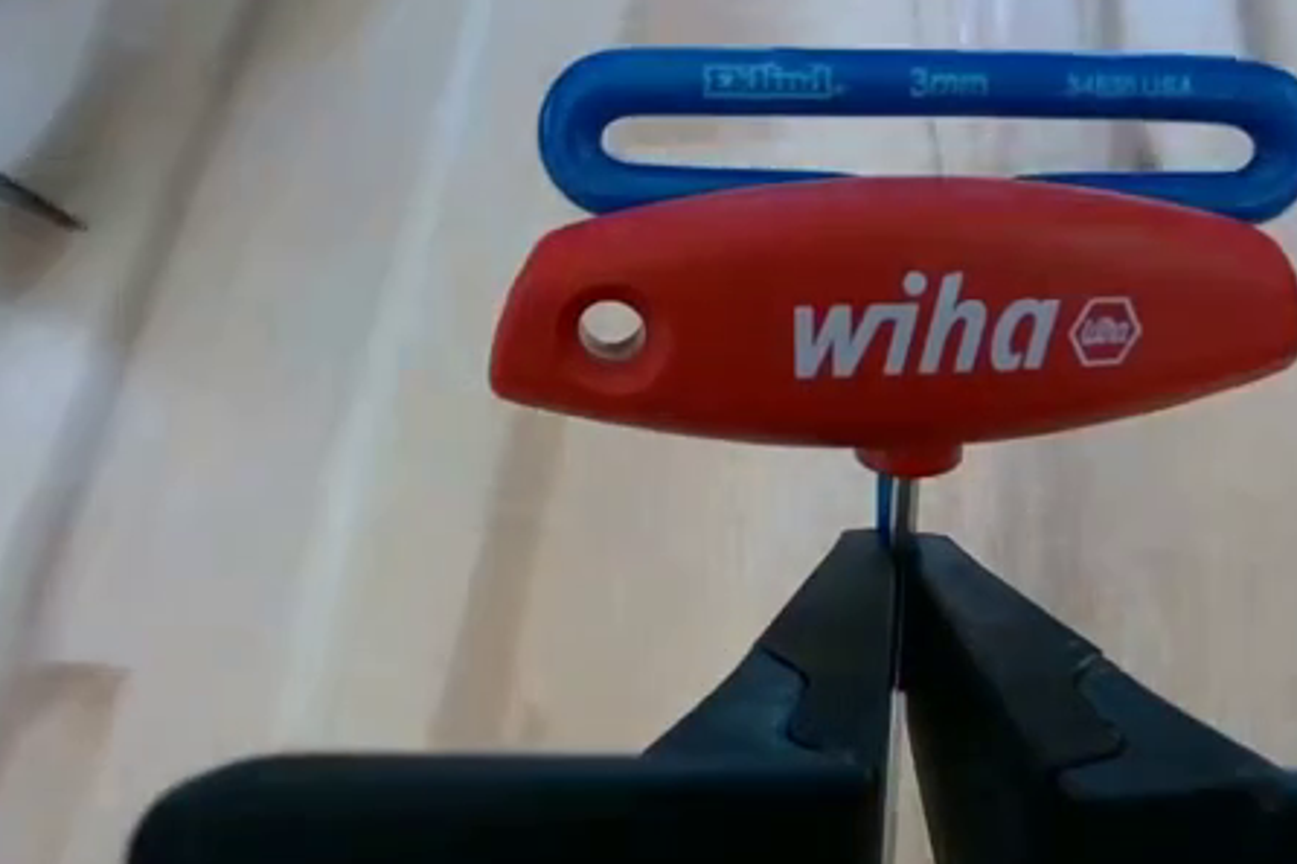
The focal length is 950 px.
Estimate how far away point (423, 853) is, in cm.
3.6
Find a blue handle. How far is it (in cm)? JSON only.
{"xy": [632, 82], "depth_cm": 9.8}
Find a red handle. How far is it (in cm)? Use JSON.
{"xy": [902, 318], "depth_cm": 8.2}
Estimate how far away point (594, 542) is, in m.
0.198
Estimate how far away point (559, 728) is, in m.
0.184
